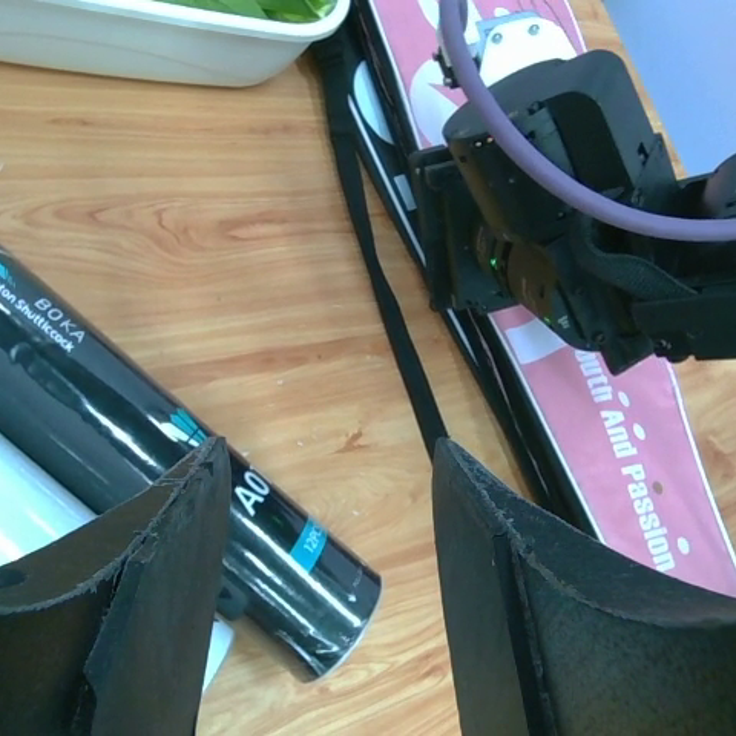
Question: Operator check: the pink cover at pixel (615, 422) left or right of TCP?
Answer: right

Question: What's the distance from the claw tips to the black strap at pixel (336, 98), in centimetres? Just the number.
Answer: 42.1

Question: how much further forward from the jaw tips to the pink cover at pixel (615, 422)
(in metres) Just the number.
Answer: 0.173

